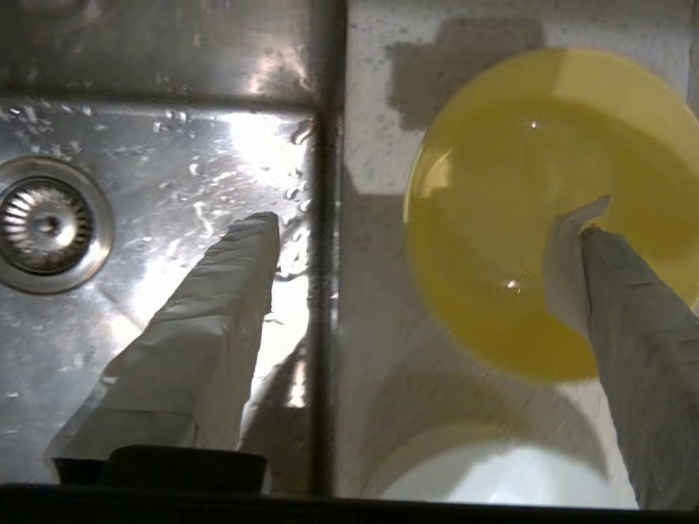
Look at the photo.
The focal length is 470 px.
Camera-to-wet sink floor at x=132, y=181 range (meters)? Number only.
=> 0.422
Roughly how far is the wet sink floor at x=132, y=181 from point x=97, y=254 in the actual scene (meters)? Number only.
=> 0.071
quick q: point x=128, y=124 under 1 m from the cam? Return a boolean.
=> True
Estimate how far point x=256, y=128 lies from point x=118, y=169 in the physical scene. Report lengths in meters. Number only.
=> 0.125
Determine whether point x=118, y=169 is located at a distance greater than 0.8 m from the camera. Return a boolean.
=> False
